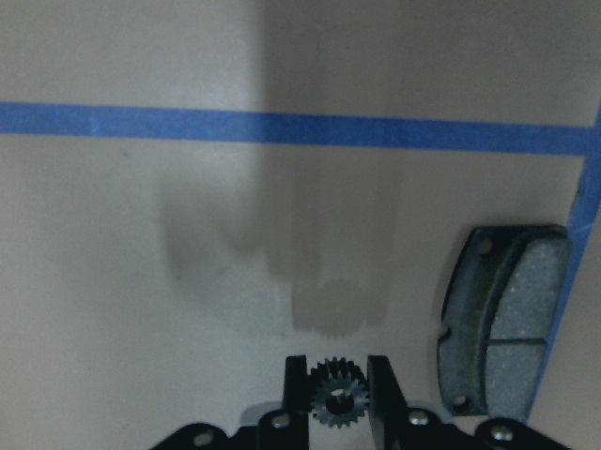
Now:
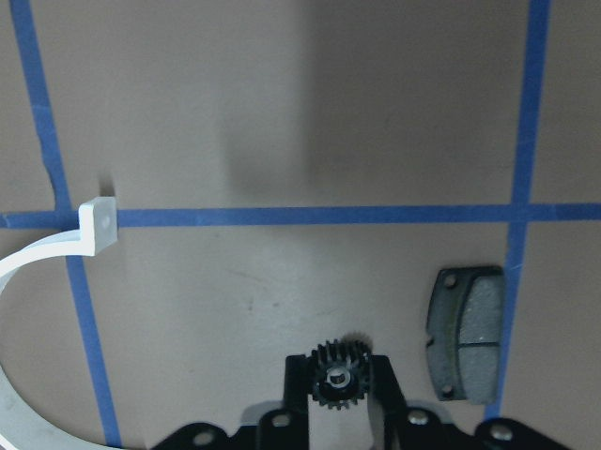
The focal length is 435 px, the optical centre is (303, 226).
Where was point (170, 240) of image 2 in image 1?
[46, 158]
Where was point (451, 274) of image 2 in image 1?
[488, 235]
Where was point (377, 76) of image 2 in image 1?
out of view
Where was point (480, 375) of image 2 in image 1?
[514, 384]
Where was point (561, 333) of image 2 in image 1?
out of view
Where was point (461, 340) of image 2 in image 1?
[493, 335]
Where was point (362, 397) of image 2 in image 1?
on the gripper
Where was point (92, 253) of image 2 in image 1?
out of view
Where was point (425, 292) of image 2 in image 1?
[447, 260]
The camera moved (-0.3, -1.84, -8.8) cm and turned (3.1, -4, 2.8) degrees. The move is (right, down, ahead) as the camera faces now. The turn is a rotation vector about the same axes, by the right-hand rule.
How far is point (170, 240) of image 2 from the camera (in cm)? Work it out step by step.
Same point in image 1: (46, 158)
Lens distortion: small
Without the rotation = (46, 158) rotated by (-3.1, 4, -2.8) degrees = (85, 195)
Shift in x = 85 - 170 = -85 px
Pixels from centre = 85 - 303 = -218 px
Depth = (focal length × move right - pixels from centre × move ahead) / shift = (435 × (-0.3) - (-218) × (-8.8)) / (-85) = (-130.5 - 1918.4) / (-85) = -2048.9 / (-85) = 24.1 cm
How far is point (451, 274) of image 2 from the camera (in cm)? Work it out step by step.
Same point in image 1: (488, 235)
Lens distortion: small
Without the rotation = (488, 235) rotated by (-3.1, 4, -2.8) degrees = (526, 249)
Shift in x = 526 - 451 = 75 px
Pixels from centre = 526 - 303 = 223 px
Depth = (focal length × move right - pixels from centre × move ahead) / shift = (435 × (-0.3) - 223 × (-8.8)) / 75 = (-130.5 - (-1962.4)) / 75 = 1831.9 / 75 = 24.4 cm
